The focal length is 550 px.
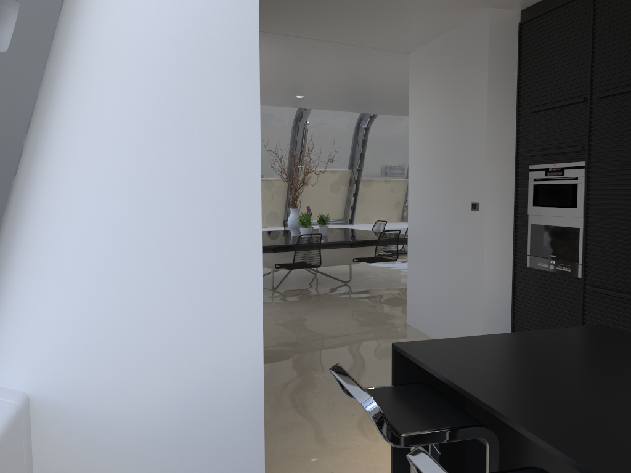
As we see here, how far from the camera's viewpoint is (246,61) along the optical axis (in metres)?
2.37

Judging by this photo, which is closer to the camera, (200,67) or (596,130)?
(200,67)

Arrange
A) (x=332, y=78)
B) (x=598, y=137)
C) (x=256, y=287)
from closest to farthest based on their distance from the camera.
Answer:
(x=256, y=287) → (x=598, y=137) → (x=332, y=78)

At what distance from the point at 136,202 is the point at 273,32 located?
10.5ft

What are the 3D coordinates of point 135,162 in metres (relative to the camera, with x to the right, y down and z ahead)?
(-0.76, -0.31, 2.29)

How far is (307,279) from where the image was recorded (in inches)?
356

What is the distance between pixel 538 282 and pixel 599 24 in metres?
1.89

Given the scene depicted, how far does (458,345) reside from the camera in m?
2.12

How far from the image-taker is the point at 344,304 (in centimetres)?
706

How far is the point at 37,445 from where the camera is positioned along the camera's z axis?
228cm

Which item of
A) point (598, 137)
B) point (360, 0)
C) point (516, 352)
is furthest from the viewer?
point (360, 0)

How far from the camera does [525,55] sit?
4.36 m

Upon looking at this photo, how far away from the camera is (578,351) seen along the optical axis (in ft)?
6.65

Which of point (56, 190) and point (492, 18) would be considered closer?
point (56, 190)

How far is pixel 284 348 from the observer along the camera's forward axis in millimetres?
5098

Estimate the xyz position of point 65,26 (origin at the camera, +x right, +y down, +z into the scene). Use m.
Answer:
(-1.00, -0.84, 2.18)

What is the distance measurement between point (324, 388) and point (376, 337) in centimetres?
153

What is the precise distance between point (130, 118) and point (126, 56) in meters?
0.25

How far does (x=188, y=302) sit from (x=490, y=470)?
4.51 ft

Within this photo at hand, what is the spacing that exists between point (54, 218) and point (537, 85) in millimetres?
3596

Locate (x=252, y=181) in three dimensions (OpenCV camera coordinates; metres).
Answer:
(-0.28, -0.24, 2.42)

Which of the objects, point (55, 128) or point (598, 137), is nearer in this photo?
point (55, 128)

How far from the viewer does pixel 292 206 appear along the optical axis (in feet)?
28.2
